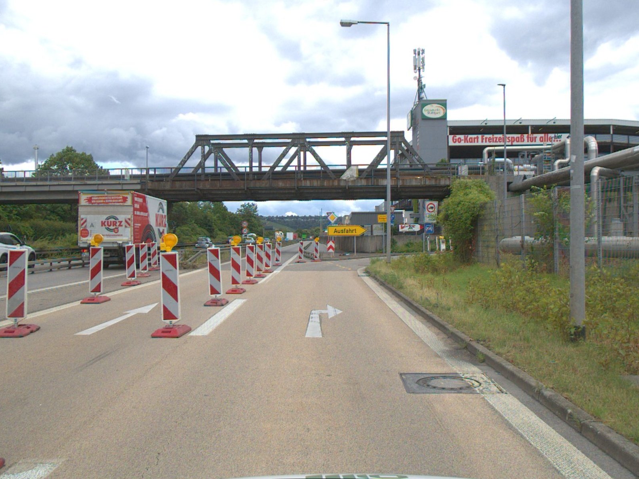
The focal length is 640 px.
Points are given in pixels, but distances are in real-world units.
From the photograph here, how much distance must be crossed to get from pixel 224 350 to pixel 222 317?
12.2 ft

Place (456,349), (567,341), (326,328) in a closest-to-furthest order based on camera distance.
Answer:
(567,341), (456,349), (326,328)

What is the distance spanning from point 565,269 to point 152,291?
11.9 meters

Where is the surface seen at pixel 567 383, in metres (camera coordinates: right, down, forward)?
(2.34, 1.29, 6.08)

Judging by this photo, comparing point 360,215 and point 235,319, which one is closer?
point 235,319

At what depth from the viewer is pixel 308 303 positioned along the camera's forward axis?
15477 millimetres

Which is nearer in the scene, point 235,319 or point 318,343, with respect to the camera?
point 318,343

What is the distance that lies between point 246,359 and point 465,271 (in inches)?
692

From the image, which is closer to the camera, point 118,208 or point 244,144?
point 118,208

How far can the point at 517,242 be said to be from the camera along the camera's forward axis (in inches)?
860

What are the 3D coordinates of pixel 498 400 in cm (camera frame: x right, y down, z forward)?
(172, 147, 617)

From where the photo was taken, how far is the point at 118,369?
757 centimetres

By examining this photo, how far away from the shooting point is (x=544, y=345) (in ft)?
27.0

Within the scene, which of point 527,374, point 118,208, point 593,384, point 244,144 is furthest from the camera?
point 244,144

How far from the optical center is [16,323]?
11556mm

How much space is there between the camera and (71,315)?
1291 cm

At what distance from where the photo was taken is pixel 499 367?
7630 millimetres

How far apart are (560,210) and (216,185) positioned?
4897cm

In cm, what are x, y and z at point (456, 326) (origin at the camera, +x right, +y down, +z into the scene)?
(225, 136, 1057)

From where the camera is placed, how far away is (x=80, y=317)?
12400mm

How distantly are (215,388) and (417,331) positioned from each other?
5.05 meters

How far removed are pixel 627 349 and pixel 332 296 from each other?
10530 mm

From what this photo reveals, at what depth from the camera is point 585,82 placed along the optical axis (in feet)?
28.1
